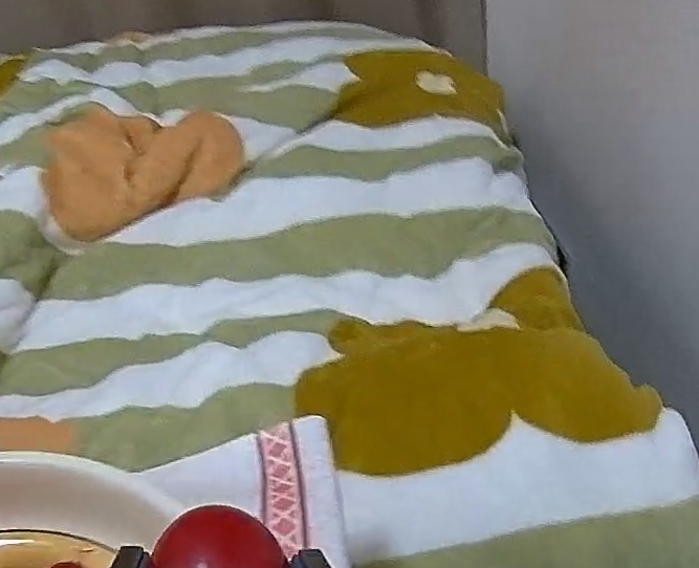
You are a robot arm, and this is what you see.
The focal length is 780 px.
what is distance of the spot at (83, 265) to the camera
In inches, please. Roughly is fine.
Answer:
29 inches.
Tell me how far into the scene the spot at (277, 296) sits, measured from the camera. In inches, please. Roughly is fine.
Answer:
26 inches.
Check which of the spot at (465, 540) and the spot at (254, 90) is farther from the camera.
Answer:
The spot at (254, 90).
Could you check which is nearer to the camera, the spot at (270, 378) or the spot at (682, 327)?
Answer:
The spot at (270, 378).
The spot at (254, 90) to the spot at (270, 378), how far, in inches? Roughly is fine.
Answer:
19 inches.
If I'm looking through this camera, how far away is the spot at (148, 240), in inches? Roughly is fine.
Answer:
30 inches.
